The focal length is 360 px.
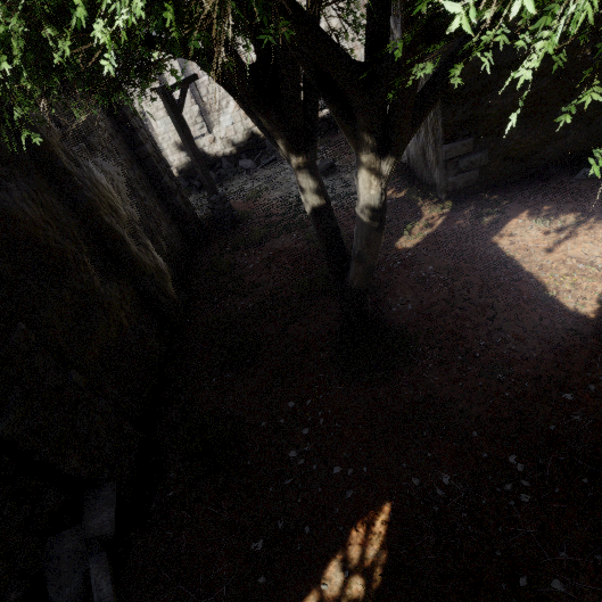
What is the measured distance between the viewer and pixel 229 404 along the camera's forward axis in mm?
7001

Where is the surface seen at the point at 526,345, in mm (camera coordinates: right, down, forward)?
(3629, 721, 5923)

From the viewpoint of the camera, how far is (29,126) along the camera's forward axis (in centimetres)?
639

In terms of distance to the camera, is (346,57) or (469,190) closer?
(346,57)

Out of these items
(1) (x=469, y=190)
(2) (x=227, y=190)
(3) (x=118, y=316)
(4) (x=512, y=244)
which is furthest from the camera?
(2) (x=227, y=190)

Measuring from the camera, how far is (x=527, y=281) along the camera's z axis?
23.0 ft

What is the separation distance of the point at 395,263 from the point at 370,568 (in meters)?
6.27

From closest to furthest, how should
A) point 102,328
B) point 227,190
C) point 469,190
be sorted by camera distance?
point 102,328, point 469,190, point 227,190

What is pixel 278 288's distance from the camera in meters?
9.51

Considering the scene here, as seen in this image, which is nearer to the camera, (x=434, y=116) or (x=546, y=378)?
(x=546, y=378)

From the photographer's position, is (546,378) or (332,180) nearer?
(546,378)

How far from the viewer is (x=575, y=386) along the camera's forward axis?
521 centimetres

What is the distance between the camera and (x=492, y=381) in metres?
5.65

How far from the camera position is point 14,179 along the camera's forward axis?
581cm

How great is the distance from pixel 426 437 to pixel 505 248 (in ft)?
15.8

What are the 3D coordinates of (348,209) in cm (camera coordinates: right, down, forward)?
(151, -289, 1176)

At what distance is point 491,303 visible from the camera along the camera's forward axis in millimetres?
6853

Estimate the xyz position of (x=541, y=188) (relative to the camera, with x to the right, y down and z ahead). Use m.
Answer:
(5.91, -2.77, 9.23)

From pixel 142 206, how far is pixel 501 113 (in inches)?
378

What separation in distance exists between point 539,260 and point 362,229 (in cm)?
462

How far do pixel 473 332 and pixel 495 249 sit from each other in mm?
2516

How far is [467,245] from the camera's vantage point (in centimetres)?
846

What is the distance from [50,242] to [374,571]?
6.87 m
